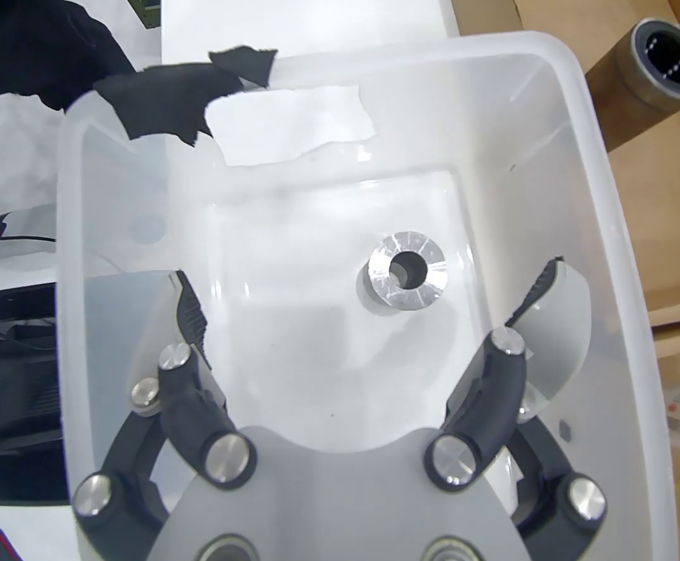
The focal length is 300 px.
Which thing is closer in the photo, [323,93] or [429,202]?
[323,93]

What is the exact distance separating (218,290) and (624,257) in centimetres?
20.5

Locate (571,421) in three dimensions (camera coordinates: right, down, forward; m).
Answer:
(0.101, 0.062, 0.126)

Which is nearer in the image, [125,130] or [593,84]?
[125,130]

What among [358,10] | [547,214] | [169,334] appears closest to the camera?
[169,334]

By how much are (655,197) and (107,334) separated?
0.32 m

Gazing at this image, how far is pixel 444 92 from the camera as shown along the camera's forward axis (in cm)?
11.9

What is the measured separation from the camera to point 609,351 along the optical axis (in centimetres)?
9.9

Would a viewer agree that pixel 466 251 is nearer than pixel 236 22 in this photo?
Yes

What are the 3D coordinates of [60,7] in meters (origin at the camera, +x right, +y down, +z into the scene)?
(-0.333, -0.318, 0.303)

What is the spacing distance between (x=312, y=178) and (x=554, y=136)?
0.13 meters

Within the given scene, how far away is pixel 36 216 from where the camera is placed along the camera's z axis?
450 millimetres

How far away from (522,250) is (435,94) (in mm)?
86

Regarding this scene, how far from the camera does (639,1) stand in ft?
0.62

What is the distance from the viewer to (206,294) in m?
0.20

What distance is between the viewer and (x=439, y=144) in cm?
16.6

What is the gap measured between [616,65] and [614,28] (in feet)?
0.41

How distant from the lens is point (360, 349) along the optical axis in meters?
0.19

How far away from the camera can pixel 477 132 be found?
0.15 meters

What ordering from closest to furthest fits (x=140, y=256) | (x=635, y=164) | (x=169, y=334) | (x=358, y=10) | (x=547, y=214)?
(x=169, y=334), (x=547, y=214), (x=140, y=256), (x=635, y=164), (x=358, y=10)

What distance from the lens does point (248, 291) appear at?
19.7cm

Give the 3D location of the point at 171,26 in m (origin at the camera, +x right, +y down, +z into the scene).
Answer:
(-0.134, -0.197, 0.213)

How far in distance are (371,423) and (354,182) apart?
0.15m
